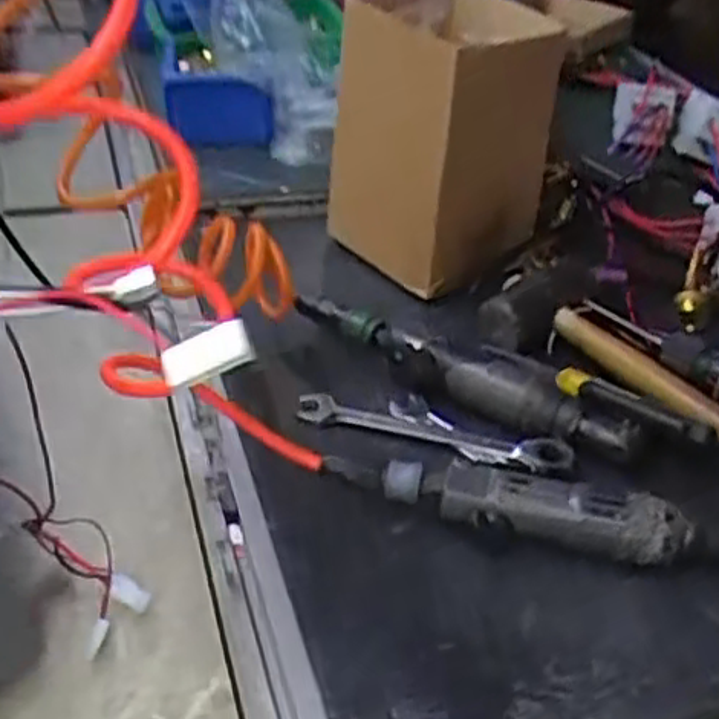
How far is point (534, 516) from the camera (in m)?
0.543
